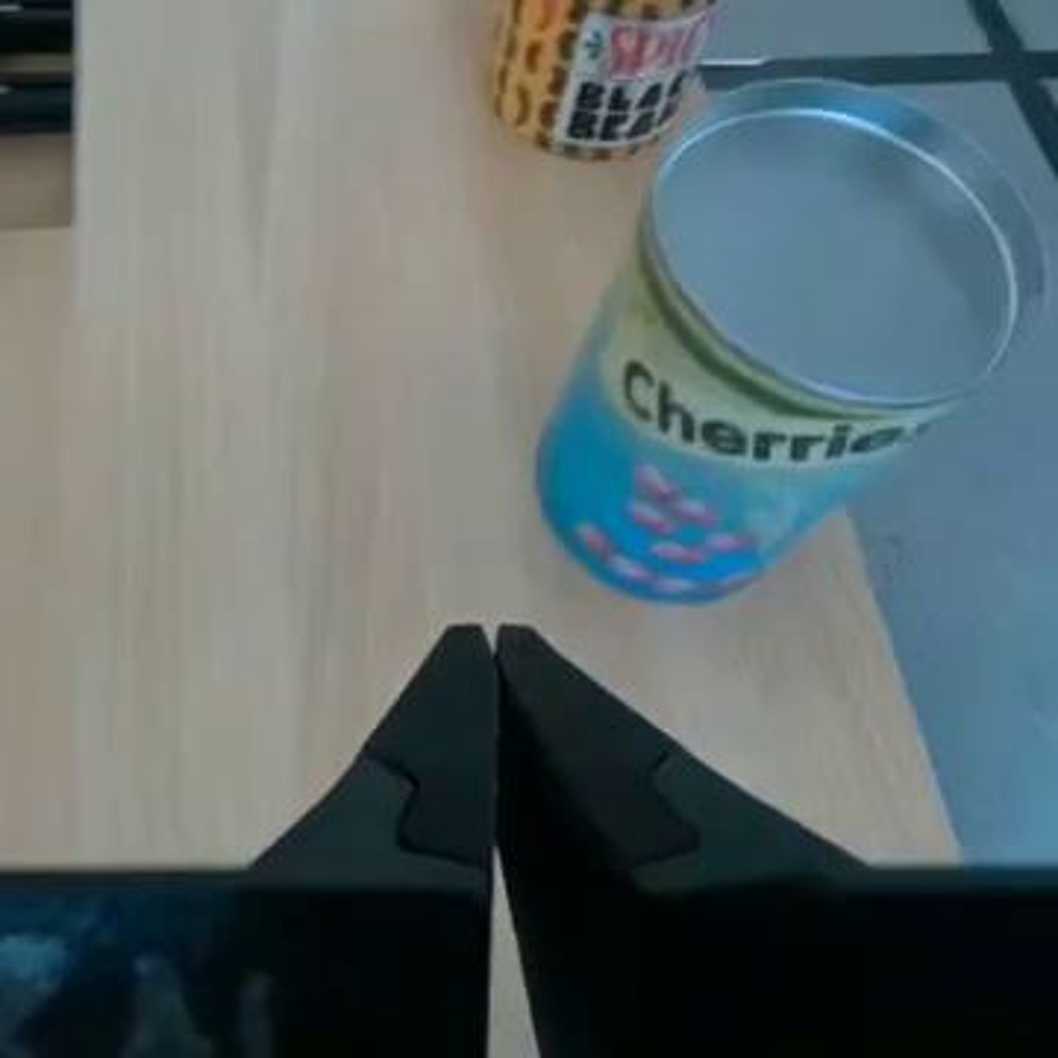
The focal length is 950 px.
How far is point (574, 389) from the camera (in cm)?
21.1
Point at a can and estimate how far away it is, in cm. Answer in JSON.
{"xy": [827, 292], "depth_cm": 15.4}
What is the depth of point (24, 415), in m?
0.403
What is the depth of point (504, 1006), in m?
0.192
